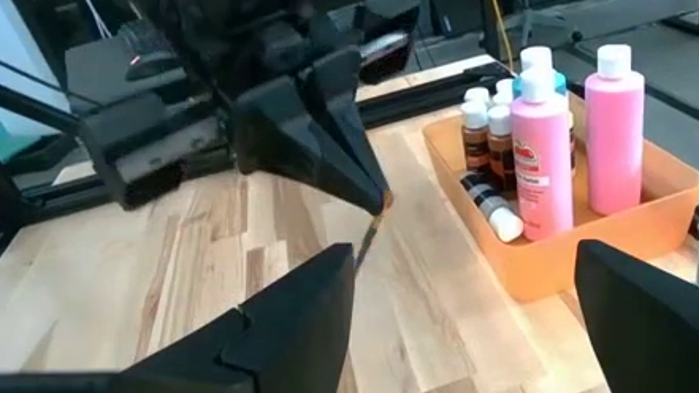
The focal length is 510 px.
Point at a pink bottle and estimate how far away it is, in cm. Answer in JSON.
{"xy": [614, 86], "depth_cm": 43.9}
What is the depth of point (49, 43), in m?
3.256
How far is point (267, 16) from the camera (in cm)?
24.2
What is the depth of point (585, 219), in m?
0.508
